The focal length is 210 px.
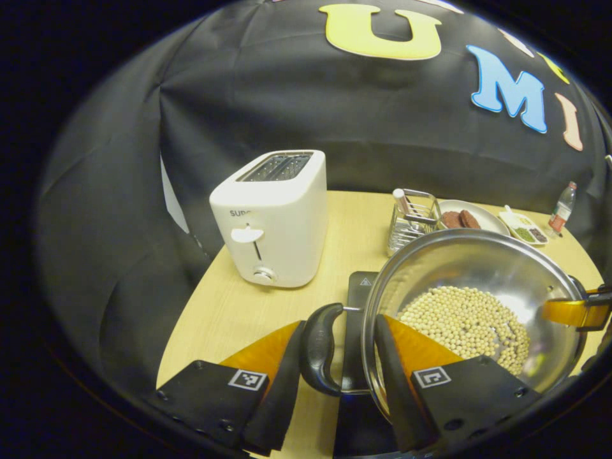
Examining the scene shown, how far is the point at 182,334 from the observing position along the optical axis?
0.810 feet

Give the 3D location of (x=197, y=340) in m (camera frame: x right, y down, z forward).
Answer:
(-0.179, 0.192, 0.240)

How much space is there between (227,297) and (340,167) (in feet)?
1.498

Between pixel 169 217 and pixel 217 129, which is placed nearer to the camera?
pixel 217 129

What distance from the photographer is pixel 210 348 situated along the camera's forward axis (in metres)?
0.230

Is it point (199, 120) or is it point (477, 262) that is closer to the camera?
point (477, 262)

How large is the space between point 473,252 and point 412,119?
417mm

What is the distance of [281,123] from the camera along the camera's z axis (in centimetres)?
47.1

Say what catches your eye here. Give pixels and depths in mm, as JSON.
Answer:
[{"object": "toaster", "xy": [273, 220], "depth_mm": 230}, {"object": "induction cooktop", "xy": [359, 287], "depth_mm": 249}]

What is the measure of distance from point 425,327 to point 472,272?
0.109 m

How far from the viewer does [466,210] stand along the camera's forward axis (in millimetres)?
410

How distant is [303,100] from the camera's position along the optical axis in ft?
1.379

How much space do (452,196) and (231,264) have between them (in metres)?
0.637

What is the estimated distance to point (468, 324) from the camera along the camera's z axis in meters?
0.146

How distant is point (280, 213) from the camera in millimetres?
225

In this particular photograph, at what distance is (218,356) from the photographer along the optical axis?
0.723 feet

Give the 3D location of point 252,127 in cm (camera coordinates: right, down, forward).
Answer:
(-15.8, -31.7, 48.7)

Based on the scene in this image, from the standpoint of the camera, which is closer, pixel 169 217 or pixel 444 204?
pixel 444 204
